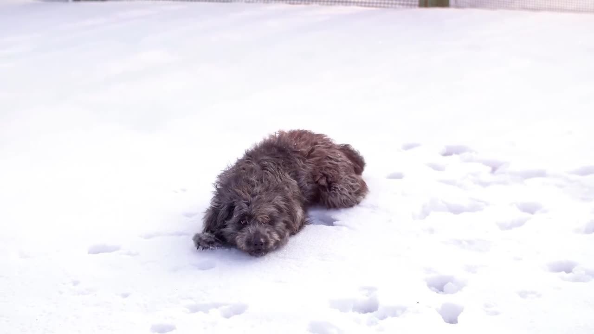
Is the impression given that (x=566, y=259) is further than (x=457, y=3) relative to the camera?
No

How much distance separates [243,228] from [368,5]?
5959 mm

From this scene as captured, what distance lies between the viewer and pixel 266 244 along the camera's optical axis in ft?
10.7

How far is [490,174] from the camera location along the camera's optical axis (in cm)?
412

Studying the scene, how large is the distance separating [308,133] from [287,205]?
0.81 metres

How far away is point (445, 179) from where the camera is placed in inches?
160

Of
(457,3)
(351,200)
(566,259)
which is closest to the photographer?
(566,259)

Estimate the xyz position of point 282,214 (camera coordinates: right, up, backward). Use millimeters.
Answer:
(-82, -274, -3420)

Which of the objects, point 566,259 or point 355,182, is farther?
point 355,182

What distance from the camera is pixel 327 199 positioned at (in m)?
3.80

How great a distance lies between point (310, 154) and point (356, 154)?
45 cm

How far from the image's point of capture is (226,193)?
138 inches

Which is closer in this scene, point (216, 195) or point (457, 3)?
point (216, 195)

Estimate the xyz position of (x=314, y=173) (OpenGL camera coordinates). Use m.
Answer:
(0.12, -0.04, -3.82)

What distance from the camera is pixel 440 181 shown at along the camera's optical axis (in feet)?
13.4

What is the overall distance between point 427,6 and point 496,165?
4.51 m

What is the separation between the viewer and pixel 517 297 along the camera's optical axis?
281 cm

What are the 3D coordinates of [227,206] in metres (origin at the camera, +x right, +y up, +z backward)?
(-0.41, -0.23, -3.44)

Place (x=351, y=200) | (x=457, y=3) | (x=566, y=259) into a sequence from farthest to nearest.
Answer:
(x=457, y=3)
(x=351, y=200)
(x=566, y=259)

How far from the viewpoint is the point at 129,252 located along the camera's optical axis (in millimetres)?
3445

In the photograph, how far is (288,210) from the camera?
3471 millimetres

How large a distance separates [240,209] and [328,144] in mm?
970

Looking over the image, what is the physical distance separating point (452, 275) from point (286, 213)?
3.28ft
